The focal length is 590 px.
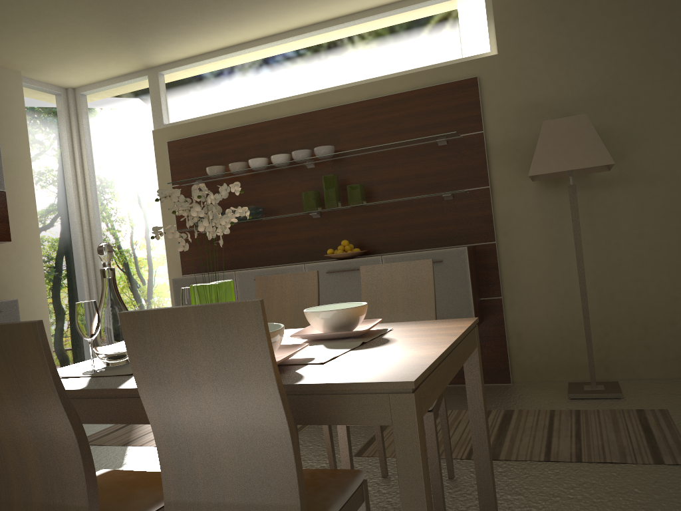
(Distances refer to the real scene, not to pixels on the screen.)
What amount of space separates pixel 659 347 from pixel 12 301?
4702mm

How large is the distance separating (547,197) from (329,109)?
5.95ft

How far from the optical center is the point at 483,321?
171 inches

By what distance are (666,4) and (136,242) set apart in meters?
4.73

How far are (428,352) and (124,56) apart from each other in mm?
4541

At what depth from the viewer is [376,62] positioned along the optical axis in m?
4.72

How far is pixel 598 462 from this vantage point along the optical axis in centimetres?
272

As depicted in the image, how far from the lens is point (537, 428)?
327 centimetres

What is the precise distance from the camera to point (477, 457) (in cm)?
221

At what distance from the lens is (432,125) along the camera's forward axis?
14.5ft

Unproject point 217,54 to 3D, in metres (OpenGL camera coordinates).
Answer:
(-1.09, 1.78, -5.23)

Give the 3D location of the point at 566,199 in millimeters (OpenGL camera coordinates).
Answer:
(1591, 390, -4145)

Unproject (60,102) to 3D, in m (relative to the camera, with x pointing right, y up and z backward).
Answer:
(-2.72, 1.49, -5.75)

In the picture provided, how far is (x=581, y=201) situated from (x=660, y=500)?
7.51ft

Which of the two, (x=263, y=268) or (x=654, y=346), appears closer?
(x=654, y=346)

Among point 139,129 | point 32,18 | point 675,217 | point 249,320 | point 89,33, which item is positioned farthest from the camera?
point 139,129

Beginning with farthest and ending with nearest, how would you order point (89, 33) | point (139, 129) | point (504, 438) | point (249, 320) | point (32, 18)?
1. point (139, 129)
2. point (89, 33)
3. point (32, 18)
4. point (504, 438)
5. point (249, 320)

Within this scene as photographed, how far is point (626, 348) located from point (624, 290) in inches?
15.7

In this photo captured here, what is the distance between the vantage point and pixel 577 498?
2.39 m

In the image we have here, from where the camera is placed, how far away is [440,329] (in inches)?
81.2

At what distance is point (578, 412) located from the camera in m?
3.46

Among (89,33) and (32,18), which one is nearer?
(32,18)
